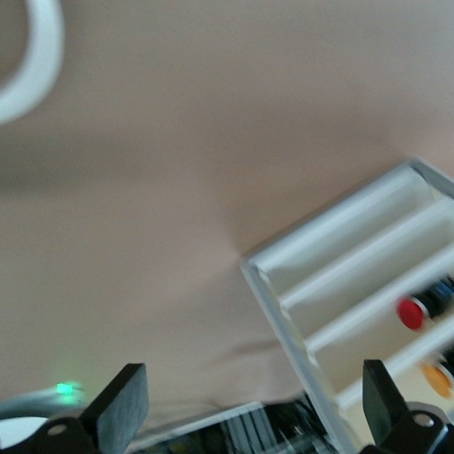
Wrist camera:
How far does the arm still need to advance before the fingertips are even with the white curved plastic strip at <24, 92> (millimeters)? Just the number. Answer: 122
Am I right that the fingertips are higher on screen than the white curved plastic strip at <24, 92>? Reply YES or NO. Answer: NO
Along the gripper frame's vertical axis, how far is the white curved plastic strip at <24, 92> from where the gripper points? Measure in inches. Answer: up by 6.2
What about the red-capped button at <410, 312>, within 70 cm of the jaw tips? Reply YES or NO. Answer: YES
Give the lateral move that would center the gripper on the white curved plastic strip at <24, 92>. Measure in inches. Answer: left by 7.2
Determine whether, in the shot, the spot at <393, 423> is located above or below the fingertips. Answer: below
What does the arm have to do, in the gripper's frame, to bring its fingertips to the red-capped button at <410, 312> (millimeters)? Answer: right by 157, down by 51, forward by 243
